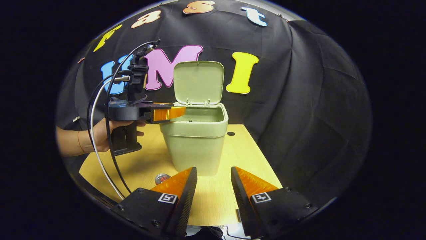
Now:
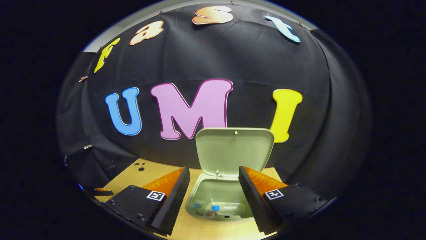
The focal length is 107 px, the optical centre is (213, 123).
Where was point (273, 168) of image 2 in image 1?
[242, 125]
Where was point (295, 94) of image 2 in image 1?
[251, 56]
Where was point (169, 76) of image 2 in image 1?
[159, 45]
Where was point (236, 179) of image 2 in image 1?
[201, 106]
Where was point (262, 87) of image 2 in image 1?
[224, 51]
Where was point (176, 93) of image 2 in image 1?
[163, 54]
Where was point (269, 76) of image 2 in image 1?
[230, 44]
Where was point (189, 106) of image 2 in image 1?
[171, 62]
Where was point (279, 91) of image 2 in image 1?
[237, 53]
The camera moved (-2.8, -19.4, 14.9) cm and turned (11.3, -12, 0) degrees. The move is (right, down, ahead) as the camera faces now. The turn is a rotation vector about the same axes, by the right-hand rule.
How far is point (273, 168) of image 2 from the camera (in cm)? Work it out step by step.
In image 1: (242, 125)
Lens distortion: too large to triangulate
Depth by eye: about 61.7 cm
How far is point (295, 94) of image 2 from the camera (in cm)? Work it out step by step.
In image 1: (251, 56)
Lens distortion: too large to triangulate
Depth by eye: about 34.3 cm
